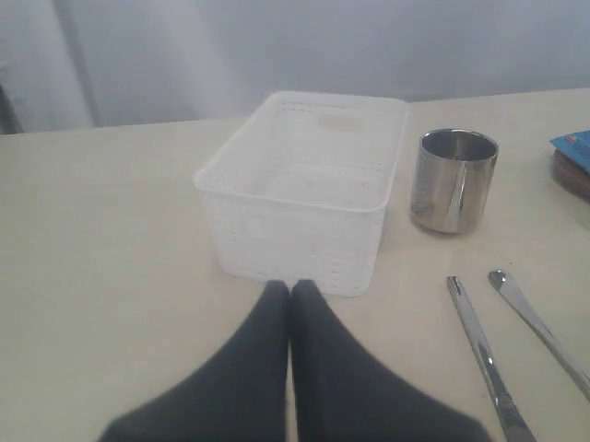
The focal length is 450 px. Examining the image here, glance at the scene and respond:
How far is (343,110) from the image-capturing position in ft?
1.60

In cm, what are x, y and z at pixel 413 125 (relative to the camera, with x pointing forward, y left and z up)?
(60.0, -15.8, 9.9)

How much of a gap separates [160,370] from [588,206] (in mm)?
409

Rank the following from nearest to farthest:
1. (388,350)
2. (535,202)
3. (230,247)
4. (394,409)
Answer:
(394,409), (388,350), (230,247), (535,202)

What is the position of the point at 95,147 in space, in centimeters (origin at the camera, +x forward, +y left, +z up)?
(59.4, 25.8, 6.9)

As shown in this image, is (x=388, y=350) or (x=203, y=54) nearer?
(x=388, y=350)

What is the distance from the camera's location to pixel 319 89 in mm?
988

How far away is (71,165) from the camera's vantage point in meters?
0.55

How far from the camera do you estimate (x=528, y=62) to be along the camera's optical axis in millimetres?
1001

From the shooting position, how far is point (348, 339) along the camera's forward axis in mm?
86

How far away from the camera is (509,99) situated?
26.37 inches

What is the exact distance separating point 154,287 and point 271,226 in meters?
0.12

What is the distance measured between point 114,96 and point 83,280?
59.2cm

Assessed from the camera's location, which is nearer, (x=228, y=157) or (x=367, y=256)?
(x=367, y=256)

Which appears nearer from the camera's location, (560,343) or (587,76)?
(560,343)

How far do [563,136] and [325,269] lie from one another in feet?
1.13

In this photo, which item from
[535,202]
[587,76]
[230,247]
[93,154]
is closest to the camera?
[230,247]

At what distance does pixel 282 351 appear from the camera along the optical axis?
82 millimetres

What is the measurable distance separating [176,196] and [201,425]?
1.477 feet

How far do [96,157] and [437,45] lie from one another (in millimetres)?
732

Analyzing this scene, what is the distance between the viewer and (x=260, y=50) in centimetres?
91.0

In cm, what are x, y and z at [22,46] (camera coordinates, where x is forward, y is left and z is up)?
(80.3, 47.5, 27.1)

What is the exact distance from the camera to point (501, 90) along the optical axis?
1036 millimetres
